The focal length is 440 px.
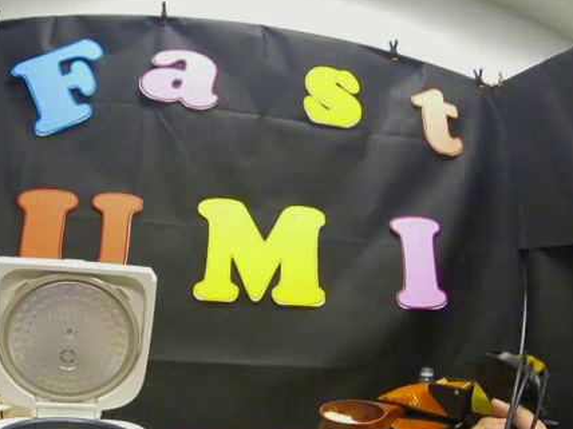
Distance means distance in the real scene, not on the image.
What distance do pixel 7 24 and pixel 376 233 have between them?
1.346m

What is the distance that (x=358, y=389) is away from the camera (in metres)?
1.011

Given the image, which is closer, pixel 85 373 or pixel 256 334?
pixel 85 373

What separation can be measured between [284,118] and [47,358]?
95.6cm

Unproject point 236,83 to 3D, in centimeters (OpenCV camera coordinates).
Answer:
(-12.1, -44.0, 120.4)

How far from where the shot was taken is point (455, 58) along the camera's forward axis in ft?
4.919

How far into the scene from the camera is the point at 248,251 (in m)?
1.048

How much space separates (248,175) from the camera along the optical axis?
3.671 ft

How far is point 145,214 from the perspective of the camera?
3.316ft

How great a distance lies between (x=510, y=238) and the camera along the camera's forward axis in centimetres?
118.3

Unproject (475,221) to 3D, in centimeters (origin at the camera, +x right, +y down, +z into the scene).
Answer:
(57.6, -0.9, 120.7)

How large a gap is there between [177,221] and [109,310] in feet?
1.735

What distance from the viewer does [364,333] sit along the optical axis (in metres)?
1.040

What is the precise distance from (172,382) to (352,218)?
2.183 ft

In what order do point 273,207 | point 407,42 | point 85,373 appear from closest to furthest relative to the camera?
1. point 85,373
2. point 273,207
3. point 407,42

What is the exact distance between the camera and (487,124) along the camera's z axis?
131.9 centimetres

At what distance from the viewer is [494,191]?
123.2cm

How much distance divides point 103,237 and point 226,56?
0.728 metres

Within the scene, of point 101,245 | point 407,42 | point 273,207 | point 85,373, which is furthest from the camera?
point 407,42

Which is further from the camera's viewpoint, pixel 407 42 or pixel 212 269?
pixel 407 42

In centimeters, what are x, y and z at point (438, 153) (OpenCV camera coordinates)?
(47.3, -23.0, 125.3)

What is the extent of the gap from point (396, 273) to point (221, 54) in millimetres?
871

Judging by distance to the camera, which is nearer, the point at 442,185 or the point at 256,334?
the point at 256,334
